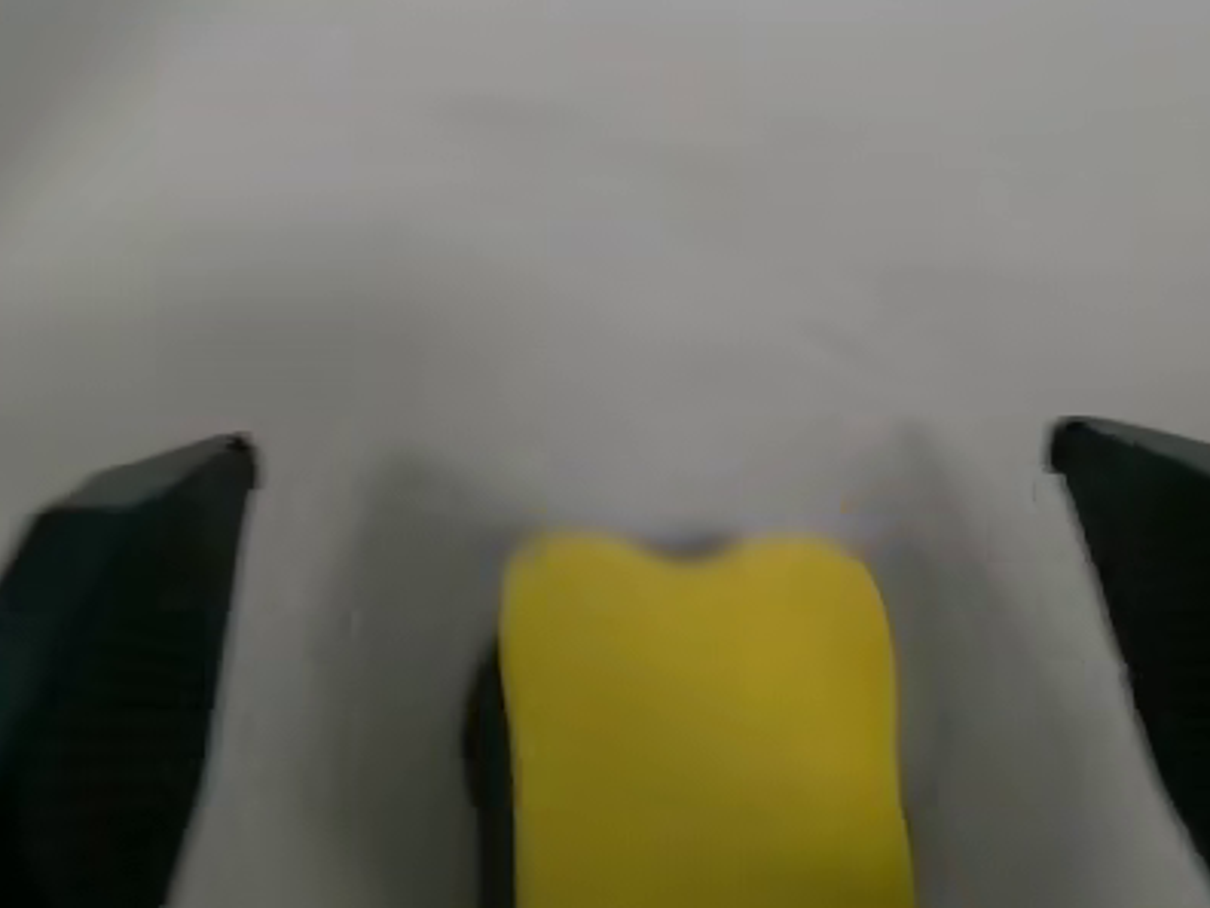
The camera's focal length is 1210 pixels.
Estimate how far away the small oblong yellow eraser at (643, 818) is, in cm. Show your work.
Physical span ~ 3.4 cm
Edges: (477, 823), (902, 811)
Apparent span = sqrt((902 - 477)**2 + (823 - 811)**2) = 425 px
Depth = focal length * physical span / apparent span = 1210 * 3.4 / 425 = 9.7 cm
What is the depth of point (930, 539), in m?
0.118
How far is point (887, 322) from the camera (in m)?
0.127
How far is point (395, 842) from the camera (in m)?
0.104
